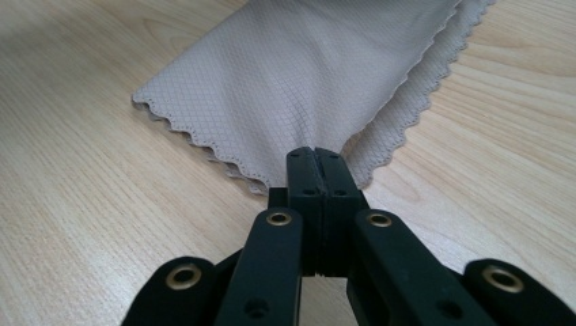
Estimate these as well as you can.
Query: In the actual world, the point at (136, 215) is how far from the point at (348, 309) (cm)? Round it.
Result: Approximately 9 cm
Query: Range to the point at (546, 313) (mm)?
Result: Approximately 50 mm
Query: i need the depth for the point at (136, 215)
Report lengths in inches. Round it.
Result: Approximately 5 in
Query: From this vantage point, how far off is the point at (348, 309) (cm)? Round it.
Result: Approximately 10 cm
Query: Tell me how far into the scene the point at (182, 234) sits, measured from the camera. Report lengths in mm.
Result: Approximately 118 mm
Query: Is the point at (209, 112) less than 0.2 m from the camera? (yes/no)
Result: Yes
